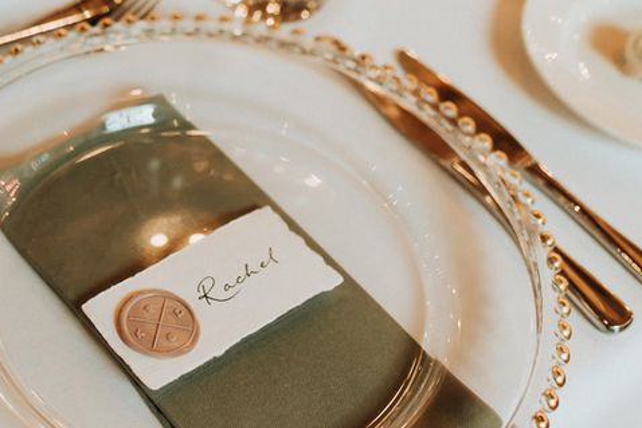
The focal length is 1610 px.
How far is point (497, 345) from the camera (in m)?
0.698
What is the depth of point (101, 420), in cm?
67.3
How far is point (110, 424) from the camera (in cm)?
67.2
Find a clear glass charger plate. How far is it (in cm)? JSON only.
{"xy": [79, 397], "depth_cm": 67.7}
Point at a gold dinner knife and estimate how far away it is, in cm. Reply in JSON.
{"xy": [559, 192], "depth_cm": 79.0}
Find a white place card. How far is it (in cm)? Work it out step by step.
Position in the image: (216, 290)
Edge pixels: (109, 341), (310, 250)
Apparent size = √((310 − 109)² + (341 − 250)²) = 221 px
Actual size ≈ 9.7 cm
Distance from the camera = focal length × actual size ÷ apparent size = 1610 × 9.7 ÷ 221 = 70.7 cm
